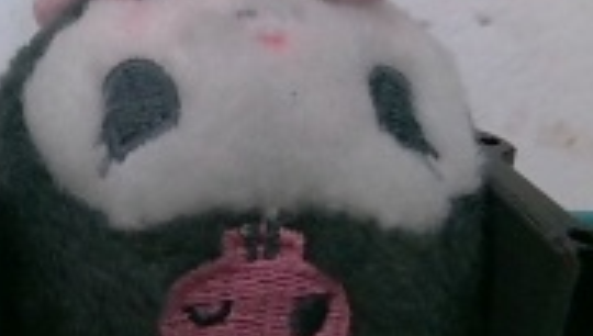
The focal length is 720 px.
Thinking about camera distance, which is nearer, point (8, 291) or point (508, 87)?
point (8, 291)

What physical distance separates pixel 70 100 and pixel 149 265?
0.018 meters

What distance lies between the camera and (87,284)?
0.063m

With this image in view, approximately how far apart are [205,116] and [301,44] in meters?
0.012

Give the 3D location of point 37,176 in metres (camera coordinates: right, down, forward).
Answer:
(-0.025, 0.001, 0.067)

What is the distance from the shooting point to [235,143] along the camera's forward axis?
63 millimetres

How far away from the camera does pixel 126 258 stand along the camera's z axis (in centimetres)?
6.2

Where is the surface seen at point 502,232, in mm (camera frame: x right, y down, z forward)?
(20, 6, 77)

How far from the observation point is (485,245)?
0.259ft

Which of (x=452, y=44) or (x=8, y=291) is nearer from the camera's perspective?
(x=8, y=291)

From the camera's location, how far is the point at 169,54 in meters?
0.066

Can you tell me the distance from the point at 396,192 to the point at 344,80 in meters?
0.011

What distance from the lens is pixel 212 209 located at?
63mm

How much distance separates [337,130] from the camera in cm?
6.7

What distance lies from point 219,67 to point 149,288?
0.021 meters

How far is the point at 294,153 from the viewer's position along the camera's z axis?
0.065 metres

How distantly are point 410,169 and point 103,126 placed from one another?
28 millimetres

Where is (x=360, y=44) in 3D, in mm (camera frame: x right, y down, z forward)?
(6, -12, 72)

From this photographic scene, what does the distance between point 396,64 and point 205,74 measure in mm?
20

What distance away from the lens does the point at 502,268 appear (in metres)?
0.078

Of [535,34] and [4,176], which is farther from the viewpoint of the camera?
[535,34]
